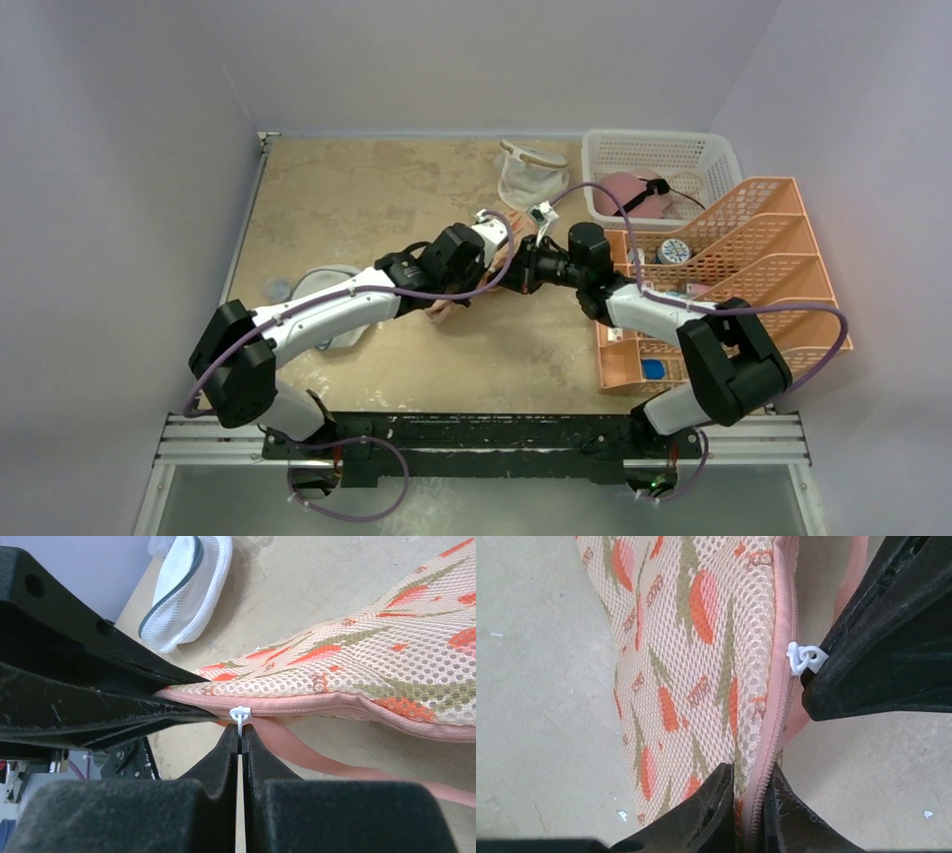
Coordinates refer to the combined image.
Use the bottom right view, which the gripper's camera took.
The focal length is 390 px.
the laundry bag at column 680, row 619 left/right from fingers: left 1.2 inches
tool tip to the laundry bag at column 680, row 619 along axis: 2.2 inches
